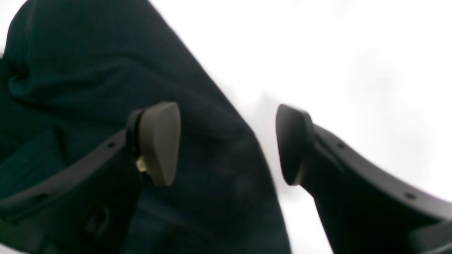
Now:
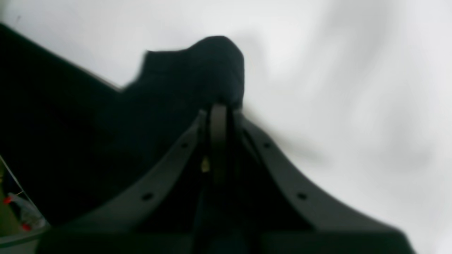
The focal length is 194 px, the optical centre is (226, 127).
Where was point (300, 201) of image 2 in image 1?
on the gripper
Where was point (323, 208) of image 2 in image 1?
on the gripper
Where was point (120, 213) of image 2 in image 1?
on the gripper
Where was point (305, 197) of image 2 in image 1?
on the gripper
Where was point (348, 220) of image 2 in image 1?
on the gripper
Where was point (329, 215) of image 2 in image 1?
on the gripper
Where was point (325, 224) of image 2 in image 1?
on the gripper
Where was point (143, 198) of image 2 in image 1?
on the gripper
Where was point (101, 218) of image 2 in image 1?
on the gripper
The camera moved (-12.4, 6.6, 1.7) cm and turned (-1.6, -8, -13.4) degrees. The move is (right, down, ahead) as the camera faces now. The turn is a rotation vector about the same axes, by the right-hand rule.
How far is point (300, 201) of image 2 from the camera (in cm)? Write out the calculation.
In image 1: it moves with the camera, so can't triangulate
Estimated depth ≈ 5.5 cm
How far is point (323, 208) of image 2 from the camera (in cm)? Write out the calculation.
In image 1: it moves with the camera, so can't triangulate
Estimated depth ≈ 5.3 cm
